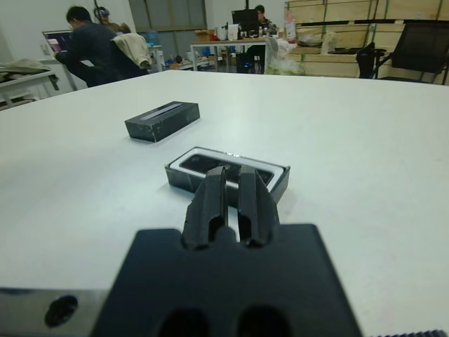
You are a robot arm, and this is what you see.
The lid seen at (163, 119) — depth? Tell me briefly.
About 11.8 inches.
I'm curious how long the lid seen at (163, 119) is. Tell me briefly.
Around 4.8 inches, longest side.
